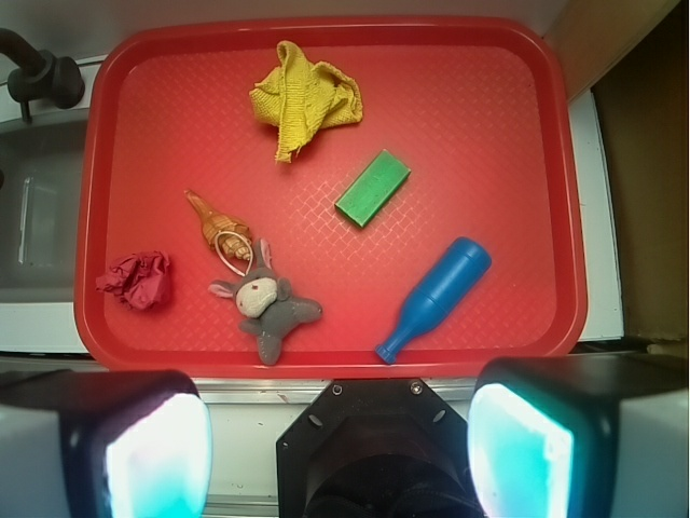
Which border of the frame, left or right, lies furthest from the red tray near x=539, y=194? Left.
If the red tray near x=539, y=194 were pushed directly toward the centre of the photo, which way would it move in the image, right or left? Left.
